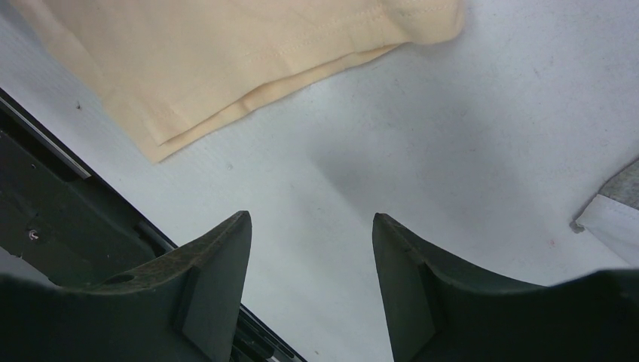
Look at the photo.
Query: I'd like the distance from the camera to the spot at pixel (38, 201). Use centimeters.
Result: It's about 26.6 cm away.
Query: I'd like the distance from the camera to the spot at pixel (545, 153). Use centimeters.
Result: It's about 16.9 cm away.
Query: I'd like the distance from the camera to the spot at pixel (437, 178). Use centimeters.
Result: It's about 18.8 cm away.
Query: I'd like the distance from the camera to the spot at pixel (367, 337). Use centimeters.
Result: It's about 27.2 cm away.
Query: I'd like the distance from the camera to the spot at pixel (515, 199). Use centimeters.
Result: It's about 18.5 cm away.
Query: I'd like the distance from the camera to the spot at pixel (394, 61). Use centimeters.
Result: It's about 16.1 cm away.
